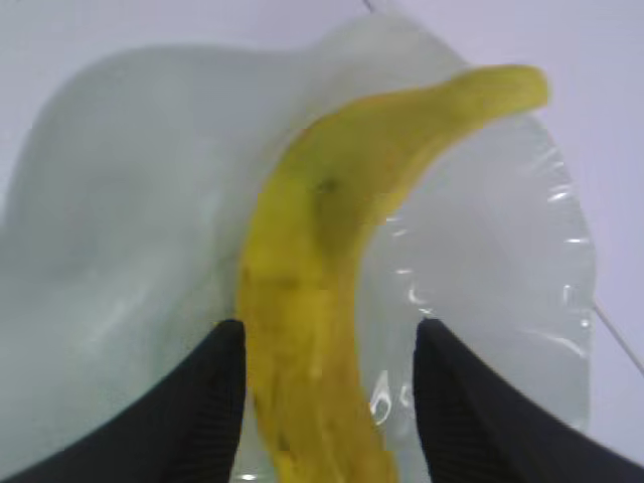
how far away is the spot at column 94, row 390 from the plate at column 132, row 201
A rough figure will do.
Answer:
about 62 millimeters
Where along the depth axis is the plate at column 132, row 201, counting from the camera? A rough figure will do.
Answer:
about 162 millimeters
Report the depth value at the spot at column 138, row 368. A rough figure will do.
Answer:
about 164 millimeters
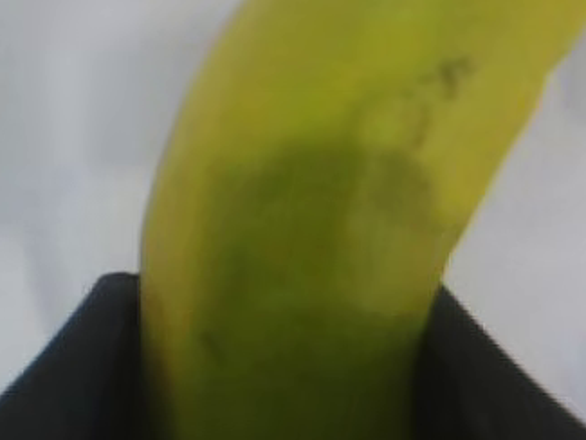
how far away is the spot at column 395, row 165 from the spot at column 384, row 350
A rough figure will do.
Answer:
about 19 millimeters
Where along the depth axis is the banana at column 381, row 157, counting from the camera? A rough figure will do.
Answer:
about 89 millimeters
Report the depth value at the spot at column 134, row 240. A rough figure will do.
Answer:
about 164 millimeters
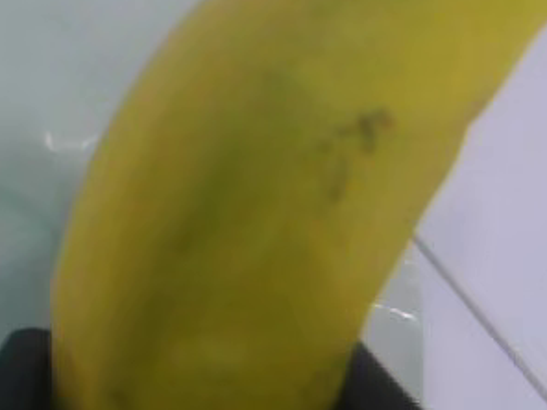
how far away is the banana at column 315, row 192 from the spot at column 130, row 342
A rough figure will do.
Answer:
about 23 millimeters
Where along the depth axis is the spot at column 252, row 84, counting from the camera? A rough figure will do.
Answer:
about 90 millimeters
Report the depth value at the banana at column 315, row 192. A rough figure will do.
Answer:
about 89 millimeters
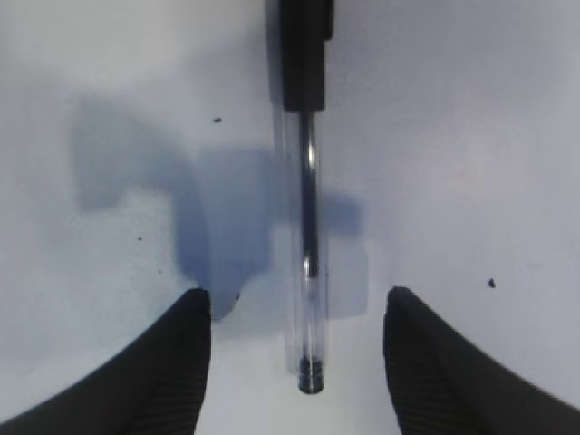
how far away is the spot at column 56, row 116 from the spot at column 79, row 198
A rough figure will do.
Answer:
about 21 millimeters
Where along the depth axis is the spot at column 79, row 198, counting from the camera? A rough figure will do.
Answer:
about 113 millimeters
Report the depth value at the spot at column 56, row 116. A rough figure will do.
Answer:
about 106 millimeters
